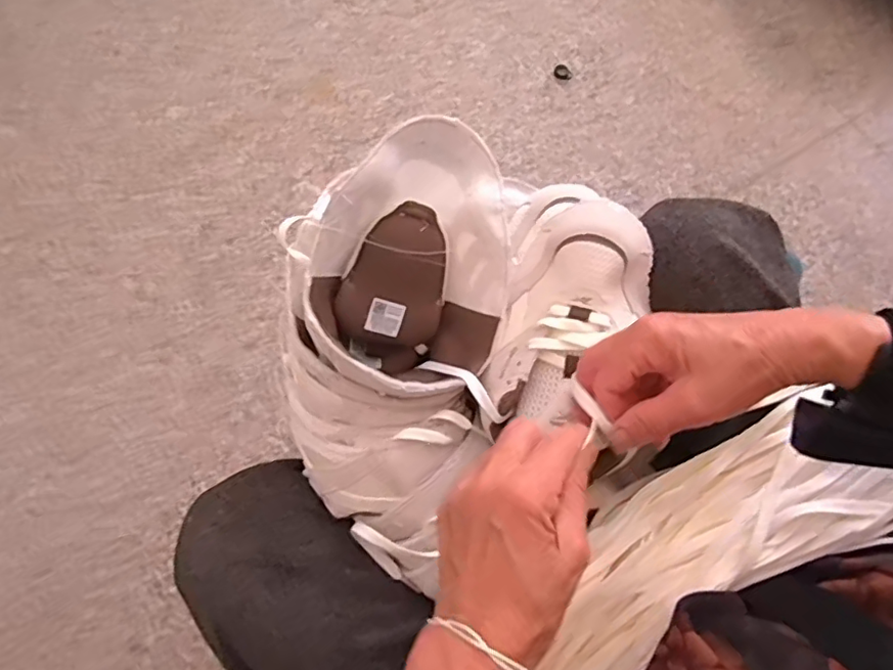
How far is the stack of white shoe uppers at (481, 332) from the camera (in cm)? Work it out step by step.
Opposite edges: (624, 206), (365, 551)
Real span: about 31.4 cm
Span in the image = sqrt((624 - 365)^2 + (551 - 206)^2) = 431 px
Focal length: about 580 px
Distance from the camera = focal length * real span / span in the image = 580 * 31.4 / 431 = 42.3 cm
